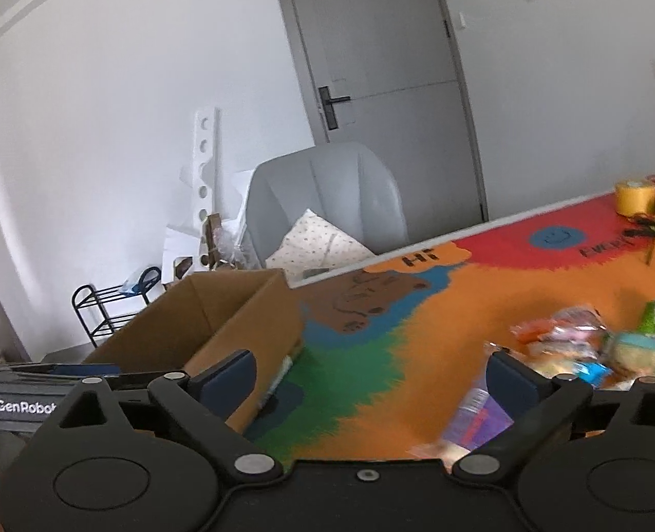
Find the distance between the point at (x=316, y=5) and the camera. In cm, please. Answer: 164.9 centimeters
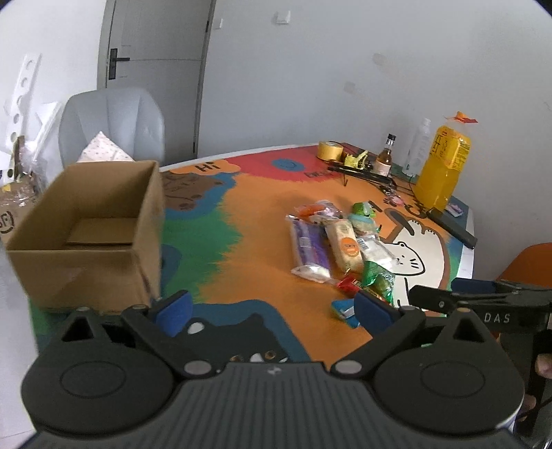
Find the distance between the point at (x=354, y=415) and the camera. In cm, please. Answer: 4.2 centimeters
